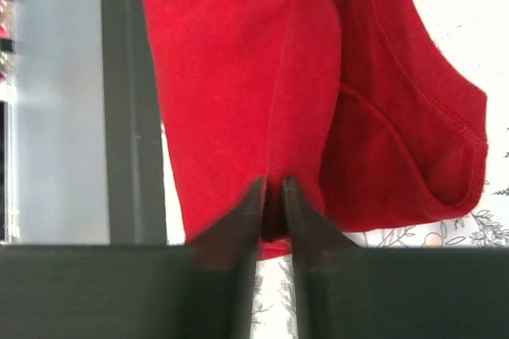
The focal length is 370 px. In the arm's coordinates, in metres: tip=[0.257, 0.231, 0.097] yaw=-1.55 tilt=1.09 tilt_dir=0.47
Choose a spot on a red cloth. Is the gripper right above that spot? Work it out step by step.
Red cloth: at (404, 157)
Spot straight below the gripper: (359, 178)
Error right in the picture: about 0.026 m
Error up in the picture: about 0.011 m
Picture right, in the arm's axes = (cos(yaw), sin(yaw)) = (cos(-1.55), sin(-1.55)) = (0.021, -1.000)
Picture up, in the arm's axes = (-sin(yaw), cos(yaw)) = (1.000, 0.021)
Move = error right * picture right + error up * picture up = 0.026 * (0.021, -1.000) + 0.011 * (1.000, 0.021) = (0.012, -0.026) m
New position = tip + move = (0.257, 0.231) + (0.012, -0.026) = (0.269, 0.205) m
Distance to move = sqrt(0.012^2 + (-0.026)^2) = 0.029 m
Lined up (within 0.02 m)? 0.029 >= 0.02, so no
